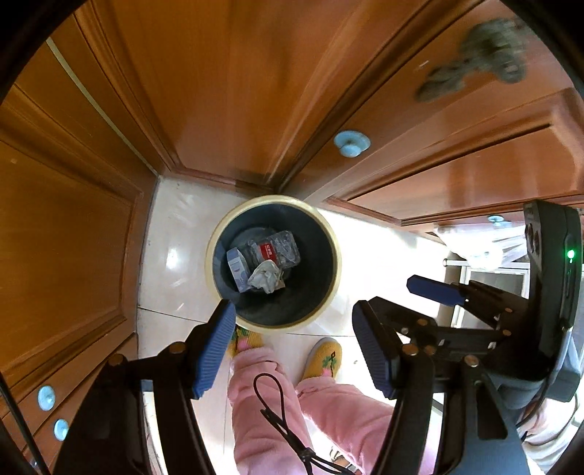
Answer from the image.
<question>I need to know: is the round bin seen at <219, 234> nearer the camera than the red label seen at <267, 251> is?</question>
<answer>yep</answer>
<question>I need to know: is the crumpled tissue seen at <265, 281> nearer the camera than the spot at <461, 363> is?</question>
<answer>nope</answer>
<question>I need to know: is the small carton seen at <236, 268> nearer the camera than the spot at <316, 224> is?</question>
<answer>nope</answer>
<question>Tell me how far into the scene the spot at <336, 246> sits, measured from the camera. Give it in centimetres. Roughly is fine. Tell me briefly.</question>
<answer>The spot at <336, 246> is at a depth of 41cm.</answer>
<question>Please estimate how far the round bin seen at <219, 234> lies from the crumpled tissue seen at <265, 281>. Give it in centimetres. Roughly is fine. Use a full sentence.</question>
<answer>distance from the round bin seen at <219, 234> to the crumpled tissue seen at <265, 281> is roughly 23cm</answer>
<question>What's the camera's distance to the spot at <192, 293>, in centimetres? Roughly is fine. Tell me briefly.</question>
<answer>From the lens, the spot at <192, 293> is about 56cm away.</answer>
